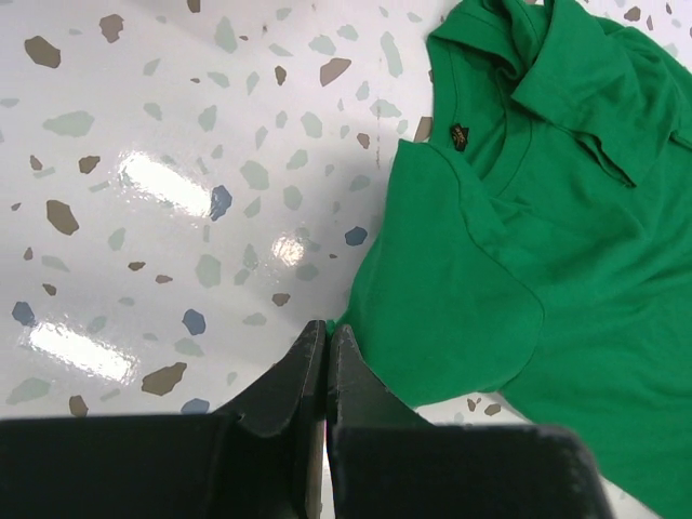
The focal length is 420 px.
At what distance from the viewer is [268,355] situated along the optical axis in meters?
0.26

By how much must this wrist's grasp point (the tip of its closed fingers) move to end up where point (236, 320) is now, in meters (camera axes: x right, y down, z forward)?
(-0.063, 0.011, 0.109)

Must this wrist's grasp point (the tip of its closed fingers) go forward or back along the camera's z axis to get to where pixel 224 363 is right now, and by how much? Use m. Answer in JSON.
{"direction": "forward", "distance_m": 0.106}

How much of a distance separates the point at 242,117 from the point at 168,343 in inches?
5.69

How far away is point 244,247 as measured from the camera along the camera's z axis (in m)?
0.26

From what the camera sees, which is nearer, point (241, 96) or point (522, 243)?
point (241, 96)

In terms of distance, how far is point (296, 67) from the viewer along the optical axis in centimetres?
27.3

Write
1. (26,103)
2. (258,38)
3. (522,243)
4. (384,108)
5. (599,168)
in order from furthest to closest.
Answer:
(599,168) > (522,243) > (384,108) > (258,38) > (26,103)

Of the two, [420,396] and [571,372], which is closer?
[420,396]

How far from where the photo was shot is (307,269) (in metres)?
0.27

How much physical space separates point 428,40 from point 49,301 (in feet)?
0.96

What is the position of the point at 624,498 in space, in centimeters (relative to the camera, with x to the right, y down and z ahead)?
(22.3, 19.4, 34.2)

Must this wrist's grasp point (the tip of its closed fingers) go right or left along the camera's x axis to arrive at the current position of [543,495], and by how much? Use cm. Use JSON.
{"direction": "right", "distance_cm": 2.2}

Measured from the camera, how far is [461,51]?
12.00 inches

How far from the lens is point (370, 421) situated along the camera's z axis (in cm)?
7.0

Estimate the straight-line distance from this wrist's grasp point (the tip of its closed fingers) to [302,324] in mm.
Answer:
125

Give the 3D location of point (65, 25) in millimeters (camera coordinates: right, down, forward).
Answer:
(-162, -134, 235)

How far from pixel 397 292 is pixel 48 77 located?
232mm

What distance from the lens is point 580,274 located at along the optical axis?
315 millimetres

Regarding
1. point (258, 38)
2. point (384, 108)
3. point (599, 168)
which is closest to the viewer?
point (258, 38)

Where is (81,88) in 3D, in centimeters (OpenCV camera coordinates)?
(-15.4, -9.9, 23.6)

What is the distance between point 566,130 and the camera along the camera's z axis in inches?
13.03

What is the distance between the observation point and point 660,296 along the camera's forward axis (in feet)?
1.16

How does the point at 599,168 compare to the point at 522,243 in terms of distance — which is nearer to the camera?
the point at 522,243

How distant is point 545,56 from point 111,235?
11.41 inches

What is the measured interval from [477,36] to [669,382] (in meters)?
0.32

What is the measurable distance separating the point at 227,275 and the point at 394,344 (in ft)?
0.36
